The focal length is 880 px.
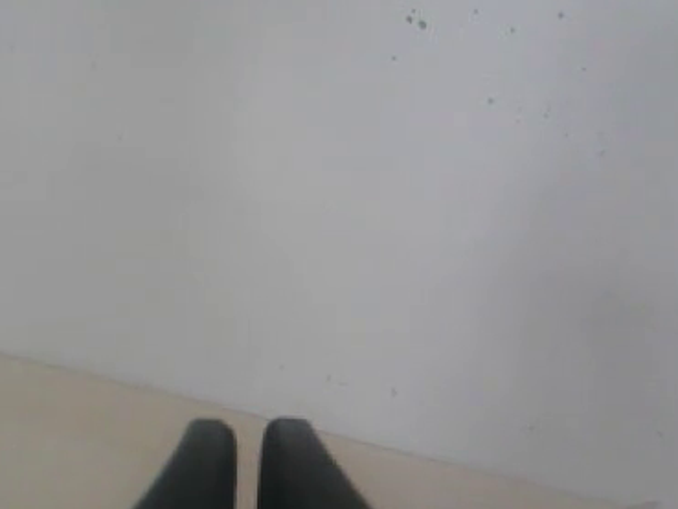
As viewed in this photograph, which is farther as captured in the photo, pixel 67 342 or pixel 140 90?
pixel 67 342

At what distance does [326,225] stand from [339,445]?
179mm

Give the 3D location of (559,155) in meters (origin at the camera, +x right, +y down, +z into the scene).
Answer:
(0.157, -0.071, 0.661)

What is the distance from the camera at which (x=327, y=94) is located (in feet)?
2.094

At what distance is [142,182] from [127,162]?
1.8cm

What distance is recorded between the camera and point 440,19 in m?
0.630

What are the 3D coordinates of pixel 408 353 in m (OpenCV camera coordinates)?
(0.054, 0.078, 0.697)

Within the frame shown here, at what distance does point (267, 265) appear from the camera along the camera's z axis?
67.1 cm

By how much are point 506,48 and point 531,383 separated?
257 millimetres

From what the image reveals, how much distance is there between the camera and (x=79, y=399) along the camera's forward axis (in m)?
0.646

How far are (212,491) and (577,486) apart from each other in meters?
0.696

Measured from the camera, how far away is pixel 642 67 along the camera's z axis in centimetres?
64.7

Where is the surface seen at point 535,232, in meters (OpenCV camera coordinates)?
(0.144, -0.016, 0.676)

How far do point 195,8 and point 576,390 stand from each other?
409 millimetres

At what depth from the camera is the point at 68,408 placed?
0.629m

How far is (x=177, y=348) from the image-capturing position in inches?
26.98

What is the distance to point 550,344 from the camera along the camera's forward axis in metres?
0.702

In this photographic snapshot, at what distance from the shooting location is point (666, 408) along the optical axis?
722 millimetres

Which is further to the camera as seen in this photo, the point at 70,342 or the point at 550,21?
the point at 70,342

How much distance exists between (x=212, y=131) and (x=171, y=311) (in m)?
0.144
